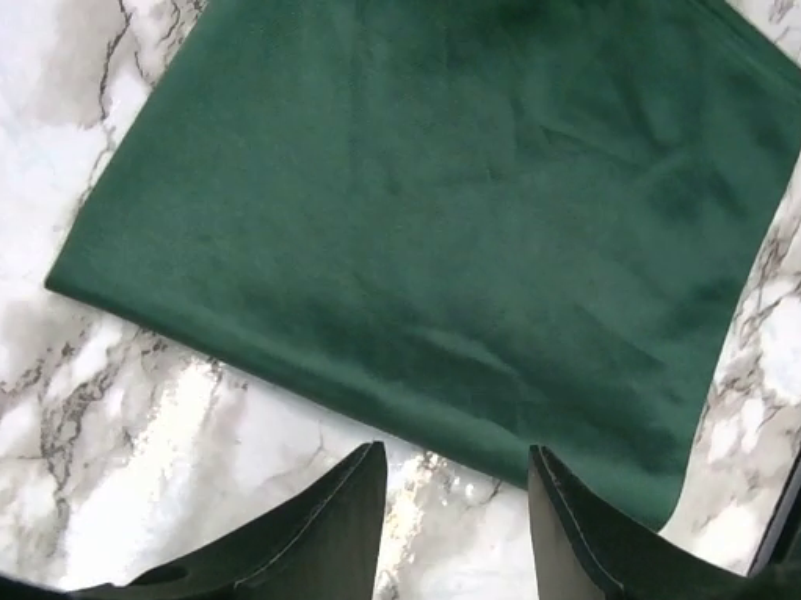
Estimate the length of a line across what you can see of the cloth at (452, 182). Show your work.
True span ≈ 25.7 cm
Edge pixels: (164, 79), (742, 286)
Span in the image = √((742 - 164)² + (286 - 79)²) = 614 px
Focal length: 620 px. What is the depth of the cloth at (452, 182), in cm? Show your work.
Depth = focal length × true span / span in the image = 620 × 25.7 / 614 = 26.0 cm
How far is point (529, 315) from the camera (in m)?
0.26
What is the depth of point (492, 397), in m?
0.26
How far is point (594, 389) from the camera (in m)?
0.27
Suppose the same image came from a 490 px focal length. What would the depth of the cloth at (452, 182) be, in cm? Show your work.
Depth = focal length × true span / span in the image = 490 × 25.7 / 614 = 20.5 cm
